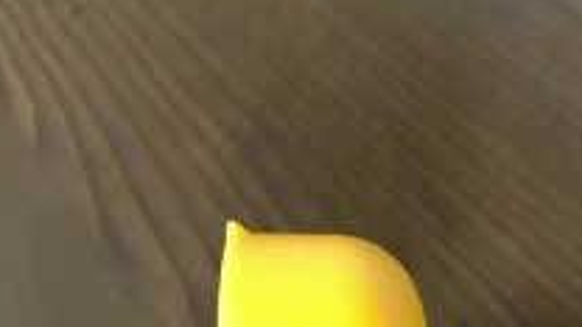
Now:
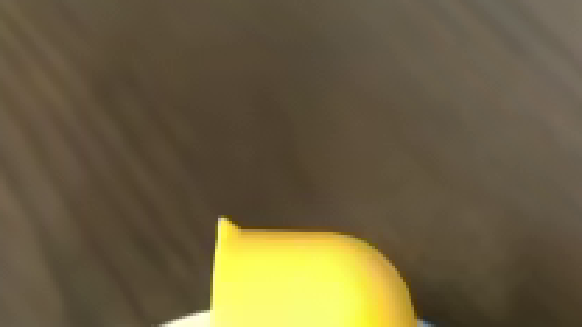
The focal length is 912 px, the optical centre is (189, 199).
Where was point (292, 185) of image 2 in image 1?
[426, 223]
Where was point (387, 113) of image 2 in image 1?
[528, 138]
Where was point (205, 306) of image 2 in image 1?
out of view
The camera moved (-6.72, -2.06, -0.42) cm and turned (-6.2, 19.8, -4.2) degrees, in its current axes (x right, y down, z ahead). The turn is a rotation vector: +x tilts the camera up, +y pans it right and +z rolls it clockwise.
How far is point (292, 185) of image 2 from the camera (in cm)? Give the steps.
Match in image 1: (426, 223)
Lens distortion: small
With the camera's turn undone = (426, 223) rotated by (6.2, -19.8, 4.2) degrees = (107, 129)
Shift in x = 107 − 292 = -185 px
Pixels from centre = 107 − 189 = -82 px
Depth = (focal length × move right − pixels from centre × move ahead) ÷ shift = (912 × (-6.72) − (-82) × (-0.42)) ÷ (-185) = (-6128.64 − 34.44) ÷ (-185) = -6163.08 ÷ (-185) = 33.3 cm
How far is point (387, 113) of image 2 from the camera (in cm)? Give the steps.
Match in image 1: (528, 138)
Lens distortion: small
With the camera's turn undone = (528, 138) rotated by (6.2, -19.8, 4.2) degrees = (207, 57)
Shift in x = 207 − 387 = -180 px
Pixels from centre = 207 − 189 = 18 px
Depth = (focal length × move right − pixels from centre × move ahead) ÷ shift = (912 × (-6.72) − 18 × (-0.42)) ÷ (-180) = (-6128.64 − (-7.56)) ÷ (-180) = -6121.08 ÷ (-180) = 34.0 cm
